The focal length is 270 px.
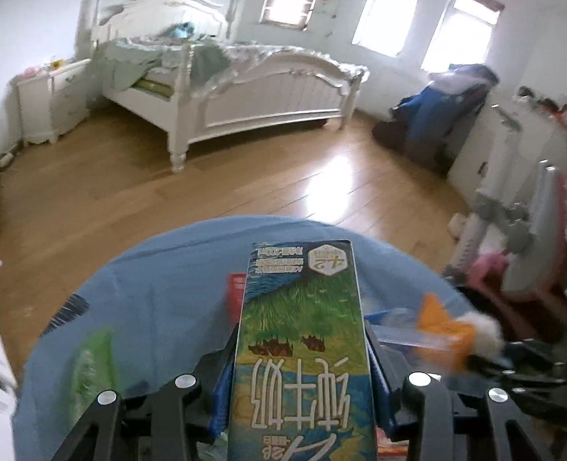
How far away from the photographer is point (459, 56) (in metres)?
2.228

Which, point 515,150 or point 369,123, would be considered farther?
point 369,123

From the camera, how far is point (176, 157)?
4.456ft

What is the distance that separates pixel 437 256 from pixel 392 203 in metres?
0.483

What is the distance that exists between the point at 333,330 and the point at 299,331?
12mm

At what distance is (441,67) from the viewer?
244.0cm

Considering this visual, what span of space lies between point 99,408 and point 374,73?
3.865 meters

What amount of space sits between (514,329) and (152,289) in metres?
0.823

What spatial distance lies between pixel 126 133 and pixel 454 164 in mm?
2963

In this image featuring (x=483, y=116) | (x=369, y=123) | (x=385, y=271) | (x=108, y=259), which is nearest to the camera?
(x=385, y=271)

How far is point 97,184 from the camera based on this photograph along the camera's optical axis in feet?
4.084

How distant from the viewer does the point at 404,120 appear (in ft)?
7.870

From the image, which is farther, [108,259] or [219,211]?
[219,211]

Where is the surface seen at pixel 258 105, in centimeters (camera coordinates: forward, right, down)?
(163.9, -17.2, -81.3)

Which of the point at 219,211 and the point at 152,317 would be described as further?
the point at 219,211

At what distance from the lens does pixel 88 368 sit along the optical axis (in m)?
0.160

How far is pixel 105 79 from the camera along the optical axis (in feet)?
5.862

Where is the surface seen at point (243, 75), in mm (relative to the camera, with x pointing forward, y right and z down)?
(1354, -237, -875)

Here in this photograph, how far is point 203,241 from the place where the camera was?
0.301 metres

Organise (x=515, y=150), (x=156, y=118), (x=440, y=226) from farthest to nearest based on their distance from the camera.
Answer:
(x=440, y=226) → (x=156, y=118) → (x=515, y=150)

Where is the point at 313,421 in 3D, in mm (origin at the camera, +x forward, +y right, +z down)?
(66, 8, 56)

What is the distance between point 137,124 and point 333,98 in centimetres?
168.6

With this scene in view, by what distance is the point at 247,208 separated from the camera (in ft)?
4.313
